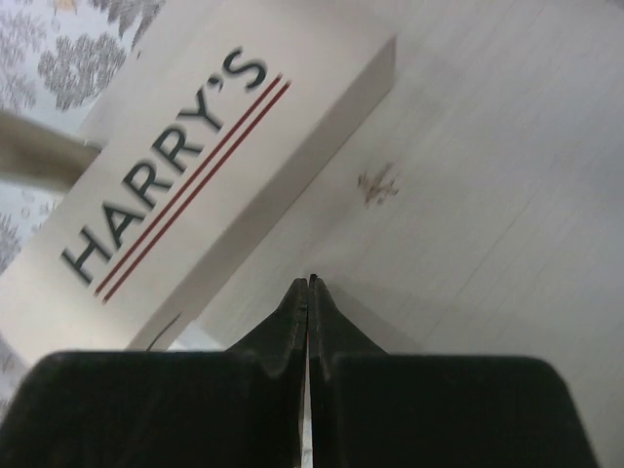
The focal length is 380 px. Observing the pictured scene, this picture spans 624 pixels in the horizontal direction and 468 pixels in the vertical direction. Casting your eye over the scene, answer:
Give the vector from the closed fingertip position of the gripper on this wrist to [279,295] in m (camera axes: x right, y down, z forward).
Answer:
(-0.012, 0.004, 0.007)

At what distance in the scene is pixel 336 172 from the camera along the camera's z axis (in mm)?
156

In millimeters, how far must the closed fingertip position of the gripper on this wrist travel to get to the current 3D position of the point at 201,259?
43

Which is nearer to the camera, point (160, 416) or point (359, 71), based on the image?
point (160, 416)

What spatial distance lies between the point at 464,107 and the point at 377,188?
46mm

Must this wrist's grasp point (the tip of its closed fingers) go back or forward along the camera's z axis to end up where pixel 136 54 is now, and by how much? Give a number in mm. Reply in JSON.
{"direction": "forward", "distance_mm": 27}

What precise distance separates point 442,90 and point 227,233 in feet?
0.330

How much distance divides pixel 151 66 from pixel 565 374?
0.211 metres

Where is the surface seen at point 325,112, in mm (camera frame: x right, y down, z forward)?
(4, -41, 125)

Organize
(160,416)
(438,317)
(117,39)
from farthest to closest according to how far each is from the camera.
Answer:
(117,39) > (438,317) > (160,416)

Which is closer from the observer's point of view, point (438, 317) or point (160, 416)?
point (160, 416)

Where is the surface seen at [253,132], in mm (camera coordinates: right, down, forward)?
(-20, -35, 127)

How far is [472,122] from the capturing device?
0.148 meters

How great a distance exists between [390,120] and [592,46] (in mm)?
79

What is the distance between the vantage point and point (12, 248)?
255mm

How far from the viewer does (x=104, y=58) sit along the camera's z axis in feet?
0.835

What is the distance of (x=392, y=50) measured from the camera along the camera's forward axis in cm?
13.2

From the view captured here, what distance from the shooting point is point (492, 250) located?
0.143m

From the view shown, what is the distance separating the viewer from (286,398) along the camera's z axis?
0.049 metres

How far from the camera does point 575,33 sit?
0.474 ft

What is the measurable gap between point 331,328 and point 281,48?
0.304 ft

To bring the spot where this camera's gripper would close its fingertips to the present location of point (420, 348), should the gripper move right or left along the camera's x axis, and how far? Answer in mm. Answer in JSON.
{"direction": "right", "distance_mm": 43}

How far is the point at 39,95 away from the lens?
261 mm

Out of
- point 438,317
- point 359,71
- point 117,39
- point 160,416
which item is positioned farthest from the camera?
point 117,39

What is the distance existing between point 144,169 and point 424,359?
0.123 metres

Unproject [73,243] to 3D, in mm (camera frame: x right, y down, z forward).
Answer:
(-83, 2, 133)
